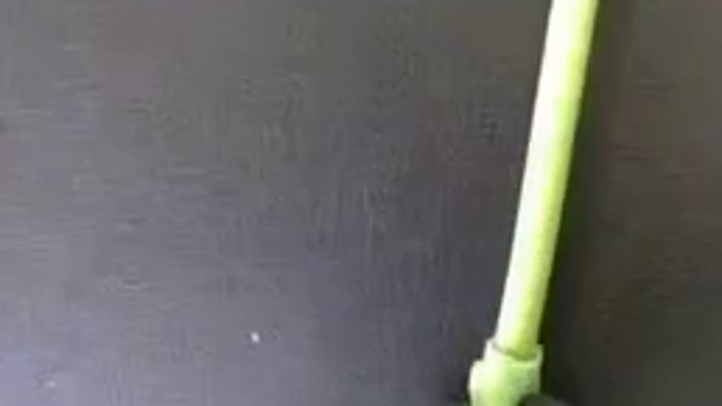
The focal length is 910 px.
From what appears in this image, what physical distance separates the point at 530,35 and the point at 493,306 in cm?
2.6

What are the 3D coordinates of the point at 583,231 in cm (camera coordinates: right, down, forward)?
(2.2, 0.3, 8.7)

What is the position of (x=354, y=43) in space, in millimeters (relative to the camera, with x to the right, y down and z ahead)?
(0, -14, 84)

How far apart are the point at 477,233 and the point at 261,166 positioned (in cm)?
2.1

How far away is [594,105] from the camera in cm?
8.4

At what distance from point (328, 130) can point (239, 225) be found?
1.3 centimetres

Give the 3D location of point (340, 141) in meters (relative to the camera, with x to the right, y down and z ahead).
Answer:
(-0.002, -0.006, 0.086)

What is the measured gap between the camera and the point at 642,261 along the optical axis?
3.38 inches

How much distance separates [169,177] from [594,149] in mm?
41

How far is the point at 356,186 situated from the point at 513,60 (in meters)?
0.02

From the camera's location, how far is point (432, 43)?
0.272 ft

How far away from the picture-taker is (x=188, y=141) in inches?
3.48

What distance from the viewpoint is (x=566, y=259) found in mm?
88

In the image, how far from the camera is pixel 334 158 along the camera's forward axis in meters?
0.09

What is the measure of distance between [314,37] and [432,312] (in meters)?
0.03

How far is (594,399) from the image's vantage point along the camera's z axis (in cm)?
9.1

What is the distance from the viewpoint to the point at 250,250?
3.55 inches

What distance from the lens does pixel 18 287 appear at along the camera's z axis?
96mm
